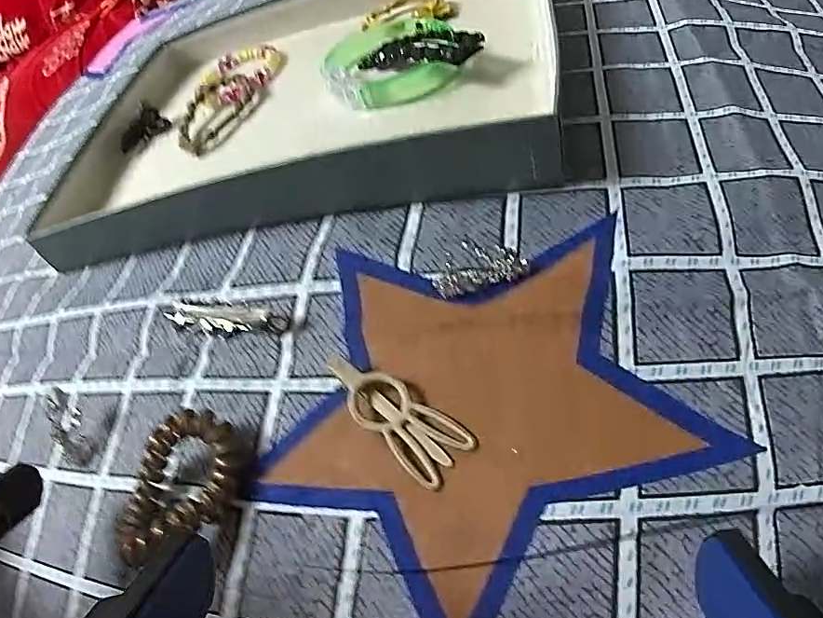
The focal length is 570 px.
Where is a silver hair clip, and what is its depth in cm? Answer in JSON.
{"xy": [496, 265], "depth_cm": 19.9}
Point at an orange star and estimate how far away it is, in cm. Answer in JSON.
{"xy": [512, 362], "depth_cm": 17.9}
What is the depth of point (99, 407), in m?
0.216
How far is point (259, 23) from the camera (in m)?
0.338
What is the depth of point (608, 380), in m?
0.168
